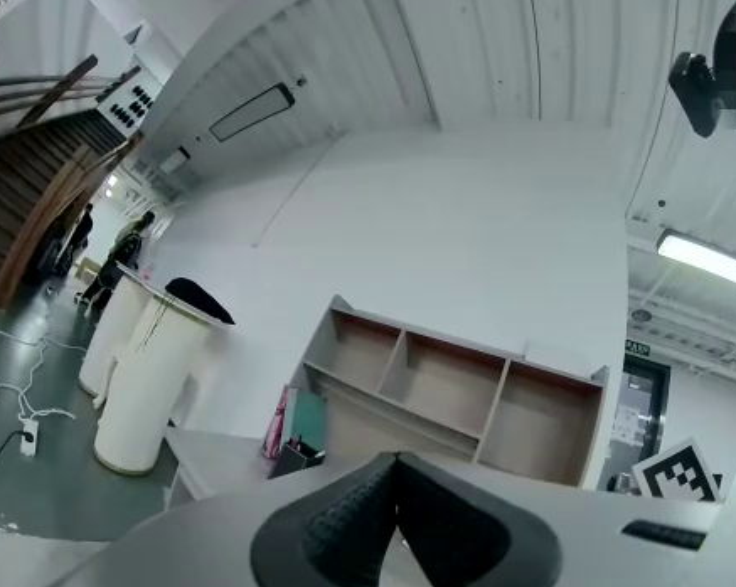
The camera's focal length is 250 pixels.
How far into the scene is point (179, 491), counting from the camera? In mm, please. 467 mm
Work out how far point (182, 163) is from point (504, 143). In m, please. 4.362 m
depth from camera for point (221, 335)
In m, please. 1.347 m
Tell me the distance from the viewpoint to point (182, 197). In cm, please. 405.2 cm
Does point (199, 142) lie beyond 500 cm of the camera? no
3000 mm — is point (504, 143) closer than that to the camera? yes
